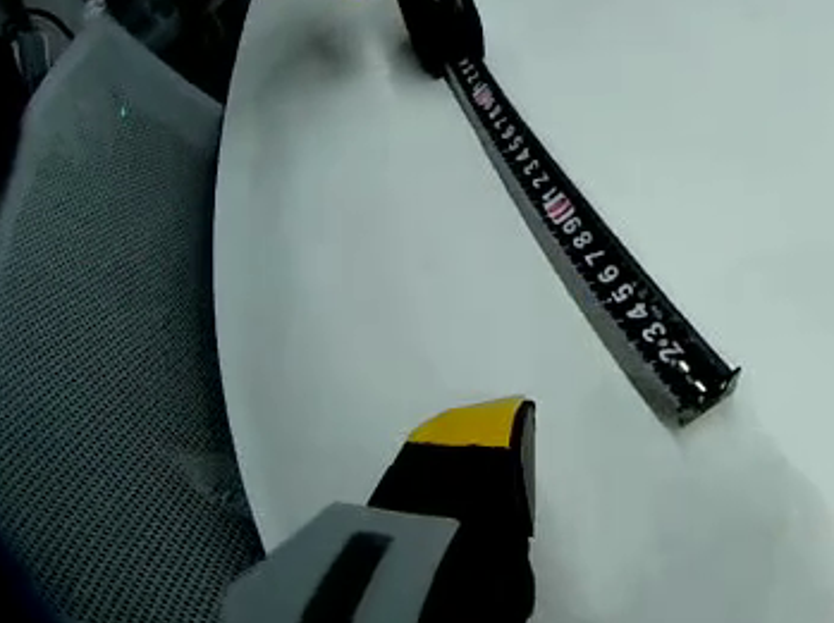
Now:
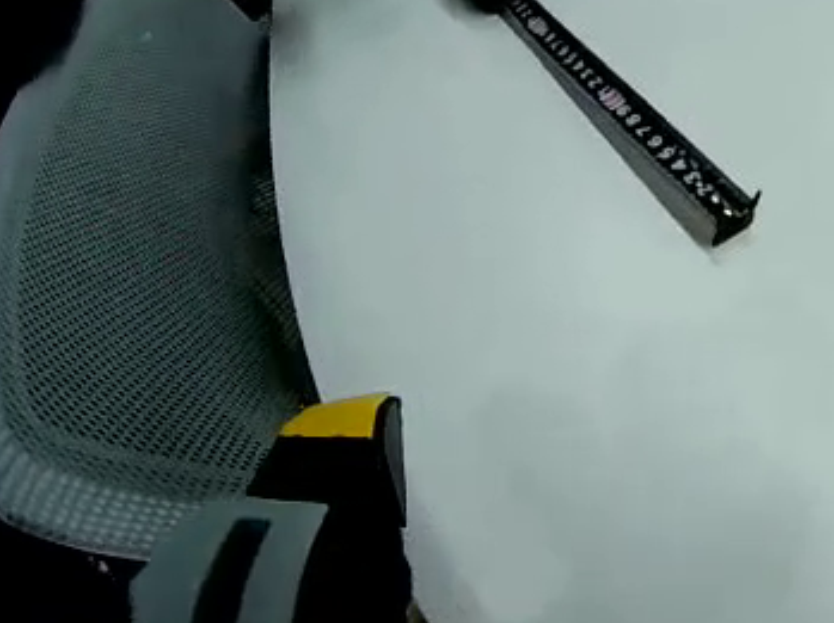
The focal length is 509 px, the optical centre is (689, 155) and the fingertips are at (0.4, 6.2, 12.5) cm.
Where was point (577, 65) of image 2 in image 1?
[520, 150]
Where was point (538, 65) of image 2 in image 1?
[480, 149]
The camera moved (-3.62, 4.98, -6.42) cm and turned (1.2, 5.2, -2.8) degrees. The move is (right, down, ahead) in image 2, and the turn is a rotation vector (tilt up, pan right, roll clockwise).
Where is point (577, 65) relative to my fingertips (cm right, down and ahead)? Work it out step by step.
Same point in image 1: (520, 150)
Lens distortion: small
Corrected for the turn = (520, 150) rotated by (-1.2, -5.2, 2.8) degrees = (467, 151)
Parallax in x = 467 - 577 = -110 px
Pixels from centre = 467 - 689 = -222 px
Depth = (focal length * move right - pixels from centre * move ahead) / parallax = (509 * (-3.62) - (-222) * (-6.42)) / (-110) = (-1842.58 - 1425.24) / (-110) = -3267.82 / (-110) = 29.7 cm
Right of the camera ~ -6.8 cm
Down from the camera ~ -5.4 cm
Offset = (right, down, depth) - fingertips = (-6.8, -5.4, 29.7) - (0.4, 6.2, 12.5) = (-7.2, -11.6, 17.2) cm
Between the fingers? no
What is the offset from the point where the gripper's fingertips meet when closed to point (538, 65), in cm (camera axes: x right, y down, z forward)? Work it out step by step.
Same point in image 1: (480, 149)
Lens distortion: small
Corrected for the turn = (480, 149) rotated by (-1.2, -5.2, 2.8) degrees = (424, 148)
Parallax in x = 424 - 538 = -114 px
Pixels from centre = 424 - 689 = -265 px
Depth = (focal length * move right - pixels from centre * move ahead) / parallax = (509 * (-3.62) - (-265) * (-6.42)) / (-114) = (-1842.58 - 1701.3) / (-114) = -3543.88 / (-114) = 31.1 cm
Right of the camera ~ -9.6 cm
Down from the camera ~ -5.7 cm
Offset = (right, down, depth) - fingertips = (-9.6, -5.7, 31.1) - (0.4, 6.2, 12.5) = (-10.0, -11.9, 18.6) cm
Between the fingers? no
